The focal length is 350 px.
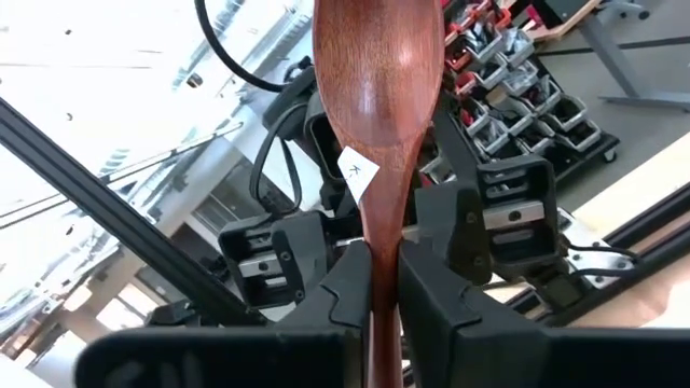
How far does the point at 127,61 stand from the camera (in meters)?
3.062

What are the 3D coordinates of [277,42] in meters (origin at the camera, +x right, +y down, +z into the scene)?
(-0.790, -1.773, 4.001)

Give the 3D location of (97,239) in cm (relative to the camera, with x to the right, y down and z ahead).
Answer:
(-290.0, 50.8, 402.4)

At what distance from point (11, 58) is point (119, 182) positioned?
1834 mm

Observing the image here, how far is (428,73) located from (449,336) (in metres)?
0.068

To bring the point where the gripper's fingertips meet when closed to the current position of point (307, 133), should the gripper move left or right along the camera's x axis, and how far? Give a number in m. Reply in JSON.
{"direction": "left", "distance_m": 0.037}

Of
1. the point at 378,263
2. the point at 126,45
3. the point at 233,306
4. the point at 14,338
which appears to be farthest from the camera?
the point at 14,338

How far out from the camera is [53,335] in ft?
12.866

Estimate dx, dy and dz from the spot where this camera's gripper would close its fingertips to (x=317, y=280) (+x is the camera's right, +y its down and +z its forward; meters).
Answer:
(-0.024, 0.022, 0.056)

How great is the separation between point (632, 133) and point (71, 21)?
3570 mm

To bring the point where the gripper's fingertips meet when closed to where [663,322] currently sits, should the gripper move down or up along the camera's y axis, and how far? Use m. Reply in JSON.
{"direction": "down", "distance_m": 0.097}

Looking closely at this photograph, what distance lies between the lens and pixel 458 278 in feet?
0.256

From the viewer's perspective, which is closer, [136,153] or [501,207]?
[501,207]

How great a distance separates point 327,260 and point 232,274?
0.241ft

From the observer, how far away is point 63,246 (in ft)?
12.979

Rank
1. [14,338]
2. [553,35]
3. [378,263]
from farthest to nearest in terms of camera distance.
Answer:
[14,338] → [553,35] → [378,263]

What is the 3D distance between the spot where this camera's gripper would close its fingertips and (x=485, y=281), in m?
0.089

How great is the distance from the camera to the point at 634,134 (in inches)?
68.49

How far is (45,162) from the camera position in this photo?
0.427 m

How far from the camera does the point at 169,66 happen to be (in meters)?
3.472

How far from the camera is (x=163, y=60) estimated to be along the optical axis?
11.013 ft

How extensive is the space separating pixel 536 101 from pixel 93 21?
120.76 inches

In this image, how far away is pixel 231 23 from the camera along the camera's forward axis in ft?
11.234

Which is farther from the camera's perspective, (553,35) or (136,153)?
(136,153)

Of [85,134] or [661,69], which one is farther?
[85,134]

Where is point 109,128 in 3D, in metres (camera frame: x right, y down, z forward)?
(-2.348, -0.669, 3.423)

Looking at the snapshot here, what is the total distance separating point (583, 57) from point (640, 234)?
3.046m
